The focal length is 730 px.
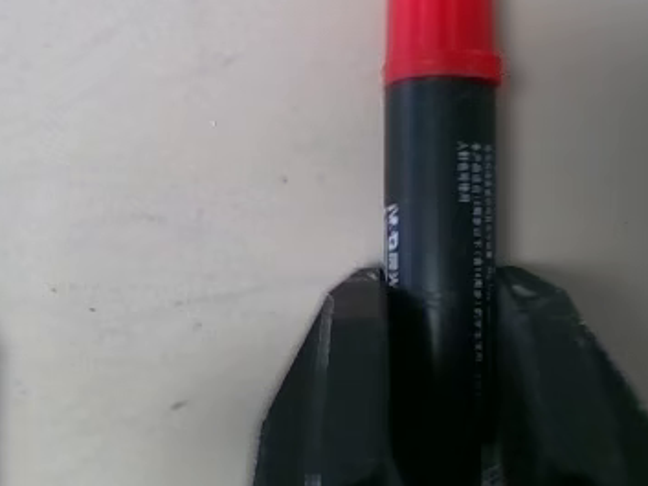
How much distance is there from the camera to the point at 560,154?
122 mm

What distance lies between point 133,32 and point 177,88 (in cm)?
1.3

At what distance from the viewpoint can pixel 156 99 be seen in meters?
0.13

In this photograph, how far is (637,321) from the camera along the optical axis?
0.12 metres

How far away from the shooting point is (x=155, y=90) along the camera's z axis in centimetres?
13.1

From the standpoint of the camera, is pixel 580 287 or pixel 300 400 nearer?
pixel 300 400

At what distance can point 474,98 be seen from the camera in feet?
0.38

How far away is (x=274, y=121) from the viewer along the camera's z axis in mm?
128

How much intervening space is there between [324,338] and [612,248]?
5.4 centimetres

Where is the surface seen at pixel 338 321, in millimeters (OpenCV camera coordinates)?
(2, 11, 101)

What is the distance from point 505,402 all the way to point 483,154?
39mm

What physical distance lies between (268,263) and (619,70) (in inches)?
2.73

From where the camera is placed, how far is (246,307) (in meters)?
0.13

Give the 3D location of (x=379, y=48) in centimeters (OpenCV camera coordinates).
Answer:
(1.0, -3.4, 12.7)

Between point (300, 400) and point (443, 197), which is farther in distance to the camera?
point (443, 197)

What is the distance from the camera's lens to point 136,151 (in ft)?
0.43

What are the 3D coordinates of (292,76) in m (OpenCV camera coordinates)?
(-0.005, -0.029, 0.128)

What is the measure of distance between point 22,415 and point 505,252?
0.09 metres

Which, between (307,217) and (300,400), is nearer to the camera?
(300,400)

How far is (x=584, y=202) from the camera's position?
0.397 feet

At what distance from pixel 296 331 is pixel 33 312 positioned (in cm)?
4.6
